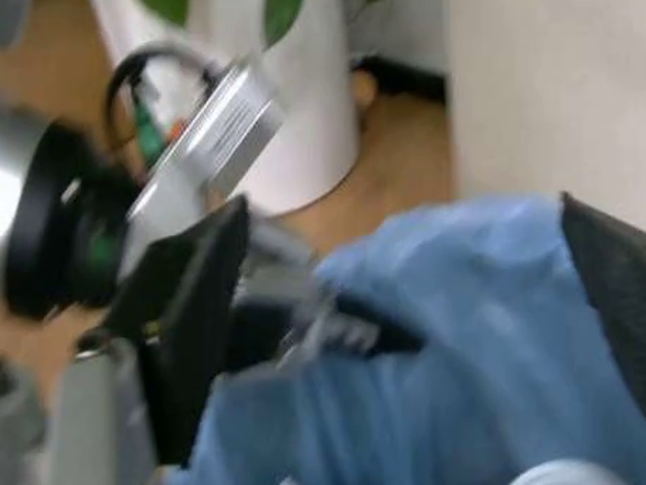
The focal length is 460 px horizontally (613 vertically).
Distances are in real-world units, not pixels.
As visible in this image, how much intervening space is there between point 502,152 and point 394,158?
0.67m

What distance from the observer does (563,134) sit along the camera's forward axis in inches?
12.92

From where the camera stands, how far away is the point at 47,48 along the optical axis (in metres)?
1.18

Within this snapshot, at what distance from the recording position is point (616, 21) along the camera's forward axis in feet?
0.89

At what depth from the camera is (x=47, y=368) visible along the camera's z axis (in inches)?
35.58

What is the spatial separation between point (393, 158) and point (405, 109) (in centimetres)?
18.1

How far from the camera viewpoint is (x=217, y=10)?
79.0cm

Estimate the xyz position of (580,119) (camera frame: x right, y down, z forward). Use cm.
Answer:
(18.8, -6.7, 31.4)

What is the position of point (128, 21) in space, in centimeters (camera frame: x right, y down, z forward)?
(-45.4, -38.9, 109.1)

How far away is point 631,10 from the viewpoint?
263 mm

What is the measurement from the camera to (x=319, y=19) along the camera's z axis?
86.5cm

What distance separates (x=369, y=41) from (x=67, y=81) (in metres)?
0.81

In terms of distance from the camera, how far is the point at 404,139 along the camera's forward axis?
3.601ft

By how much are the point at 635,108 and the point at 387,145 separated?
0.82m

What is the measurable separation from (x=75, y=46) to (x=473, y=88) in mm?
1167

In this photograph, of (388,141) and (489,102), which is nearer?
(489,102)

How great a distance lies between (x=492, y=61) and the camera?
361 mm

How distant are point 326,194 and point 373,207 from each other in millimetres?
120

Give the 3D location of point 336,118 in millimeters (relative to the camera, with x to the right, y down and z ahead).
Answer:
(33, -201, 980)

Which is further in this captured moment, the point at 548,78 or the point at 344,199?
the point at 344,199
